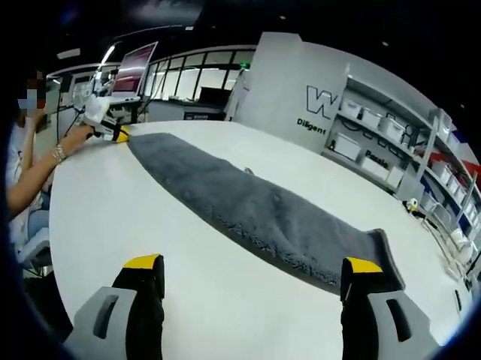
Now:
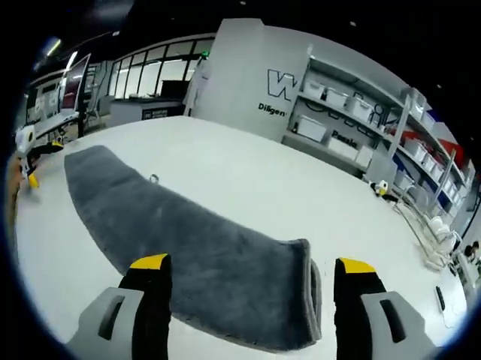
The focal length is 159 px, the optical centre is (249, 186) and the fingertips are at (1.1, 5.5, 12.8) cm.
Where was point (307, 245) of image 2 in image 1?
[383, 233]
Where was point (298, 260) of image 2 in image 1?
[376, 243]
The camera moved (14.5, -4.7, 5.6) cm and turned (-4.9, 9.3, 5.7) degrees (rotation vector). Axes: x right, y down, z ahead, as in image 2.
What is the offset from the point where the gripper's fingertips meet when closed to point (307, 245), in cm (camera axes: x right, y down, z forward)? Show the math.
Match in image 1: (383, 233)
Lens distortion: too large to triangulate
Depth by eye ≈ 21.8 cm
Right of the camera ≈ 8.8 cm
Down from the camera ≈ 9.0 cm
Offset = (right, down, depth) − fingertips = (8.8, 9.0, 21.8) − (1.1, 5.5, 12.8) = (7.7, 3.5, 9.0) cm
Would closing now pinch that exact spot? no
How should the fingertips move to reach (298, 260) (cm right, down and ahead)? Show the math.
Match in image 1: (376, 243)
Lens distortion: too large to triangulate
Depth by eye ≈ 21.8 cm
Right of the camera ≈ 7.6 cm
Down from the camera ≈ 11.4 cm
Offset = (right, down, depth) − fingertips = (7.6, 11.4, 21.8) − (1.1, 5.5, 12.8) = (6.5, 5.9, 9.0) cm
Would closing now pinch that exact spot? no
